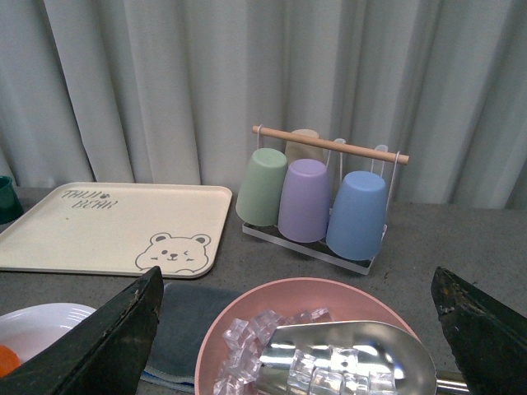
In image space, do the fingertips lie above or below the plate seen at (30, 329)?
above
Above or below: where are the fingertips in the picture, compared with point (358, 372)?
above
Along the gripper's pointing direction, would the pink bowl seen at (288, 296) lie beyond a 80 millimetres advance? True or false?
true
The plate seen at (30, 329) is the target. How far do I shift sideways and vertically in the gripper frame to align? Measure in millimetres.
292 millimetres to the left; 261 millimetres down
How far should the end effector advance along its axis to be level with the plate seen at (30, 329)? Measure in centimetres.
18.6 centimetres
